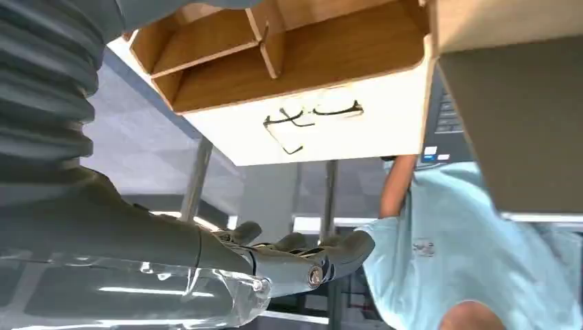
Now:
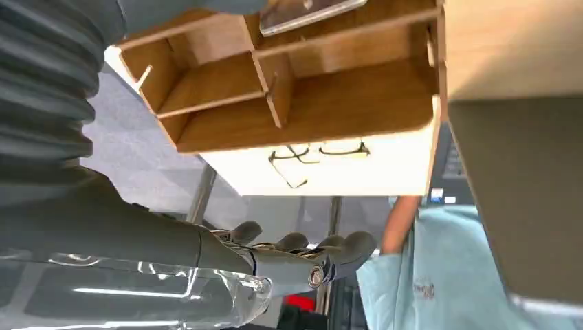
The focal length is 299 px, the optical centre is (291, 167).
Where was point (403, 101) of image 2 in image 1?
[396, 42]
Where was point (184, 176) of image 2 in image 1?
[179, 157]
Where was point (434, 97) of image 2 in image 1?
[426, 37]
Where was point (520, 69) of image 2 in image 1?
[511, 13]
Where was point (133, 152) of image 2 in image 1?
[125, 135]
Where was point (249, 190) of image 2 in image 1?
[245, 159]
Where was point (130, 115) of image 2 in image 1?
[119, 96]
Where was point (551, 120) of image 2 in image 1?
[541, 62]
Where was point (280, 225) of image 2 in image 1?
[278, 201]
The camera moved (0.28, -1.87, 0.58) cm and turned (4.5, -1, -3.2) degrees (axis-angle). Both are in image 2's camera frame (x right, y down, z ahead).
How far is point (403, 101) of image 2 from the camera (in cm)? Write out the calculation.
Same point in image 1: (396, 42)
Lens distortion: small
Without the rotation = (396, 42) rotated by (-4.5, 1, 3.2) degrees = (405, 74)
Shift in y = 74 - 101 = -27 px
Pixels from centre = 74 - 167 = -93 px
Depth = (focal length × move down - pixels from centre × move ahead) / shift = (299 × (-1.87) - (-93) × 0.58) / (-27) = (-559.13 - (-53.94)) / (-27) = -505.19 / (-27) = 18.7 cm
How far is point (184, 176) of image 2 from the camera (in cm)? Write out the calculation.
Same point in image 1: (179, 157)
Lens distortion: small
Without the rotation = (179, 157) rotated by (-4.5, 1, 3.2) degrees = (185, 174)
Shift in y = 174 - 176 = -2 px, too small to triangulate
Depth by eye ≈ 251.3 cm
